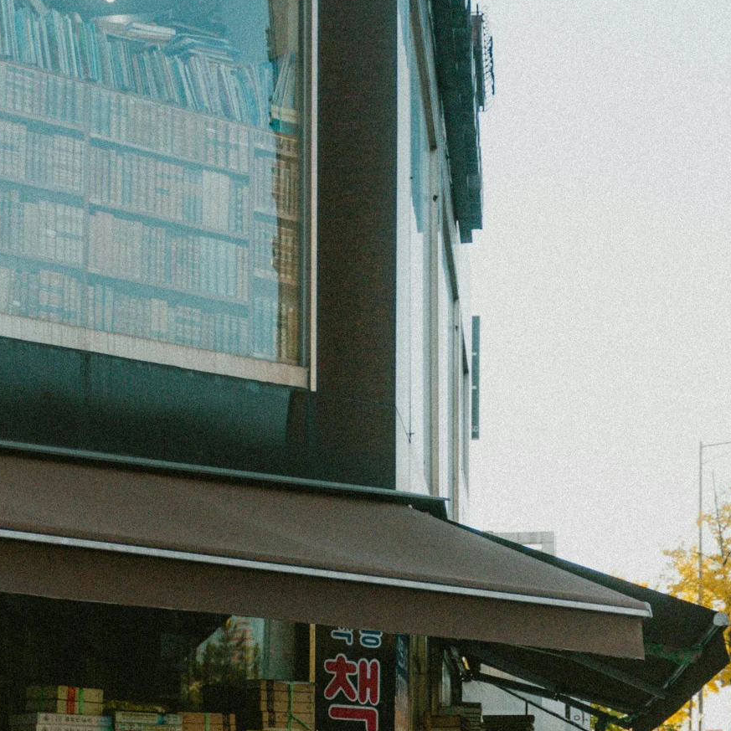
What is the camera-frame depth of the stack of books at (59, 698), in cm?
789.8
